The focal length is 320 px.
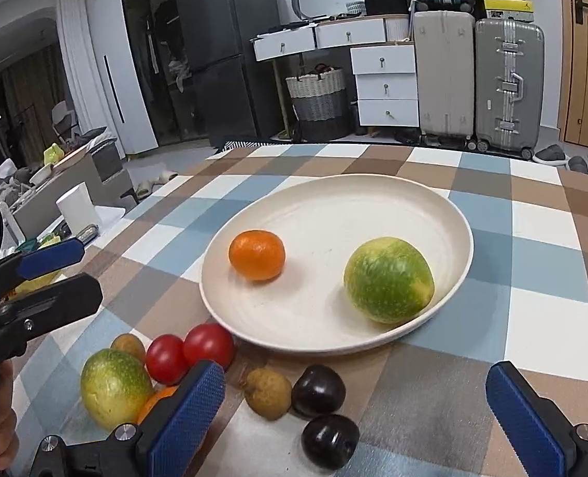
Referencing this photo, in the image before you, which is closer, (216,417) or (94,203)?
(216,417)

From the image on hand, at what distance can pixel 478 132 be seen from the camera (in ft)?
4.67

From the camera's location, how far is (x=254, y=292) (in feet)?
0.76

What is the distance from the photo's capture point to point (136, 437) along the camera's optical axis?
0.06 metres

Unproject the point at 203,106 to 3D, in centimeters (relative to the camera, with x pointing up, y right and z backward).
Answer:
(102.6, -73.7, -226.6)

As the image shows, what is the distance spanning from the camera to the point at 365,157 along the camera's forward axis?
0.40 meters

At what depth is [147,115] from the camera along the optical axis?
2.74 metres

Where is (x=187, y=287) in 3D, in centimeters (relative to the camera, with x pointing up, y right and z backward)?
(-3.9, -9.3, -26.2)

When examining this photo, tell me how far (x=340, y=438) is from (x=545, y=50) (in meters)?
2.22

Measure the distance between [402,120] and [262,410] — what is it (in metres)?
1.81

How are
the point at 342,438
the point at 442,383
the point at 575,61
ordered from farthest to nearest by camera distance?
the point at 575,61 → the point at 442,383 → the point at 342,438

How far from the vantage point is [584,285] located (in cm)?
16.0

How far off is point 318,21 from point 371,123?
2.437 feet

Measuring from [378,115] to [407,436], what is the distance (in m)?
1.84

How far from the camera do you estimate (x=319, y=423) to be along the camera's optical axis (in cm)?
12.2

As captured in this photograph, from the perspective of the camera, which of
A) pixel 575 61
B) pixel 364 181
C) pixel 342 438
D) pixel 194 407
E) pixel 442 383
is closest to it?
pixel 194 407

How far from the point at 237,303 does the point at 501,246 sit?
208 mm

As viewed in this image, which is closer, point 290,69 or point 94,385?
point 94,385

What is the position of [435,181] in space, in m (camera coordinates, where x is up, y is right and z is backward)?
(0.065, 0.150, -0.316)

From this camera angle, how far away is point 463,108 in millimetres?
1409

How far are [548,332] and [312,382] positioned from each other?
0.15 m

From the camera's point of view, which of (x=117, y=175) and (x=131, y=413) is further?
(x=117, y=175)

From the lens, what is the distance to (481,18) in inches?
44.23
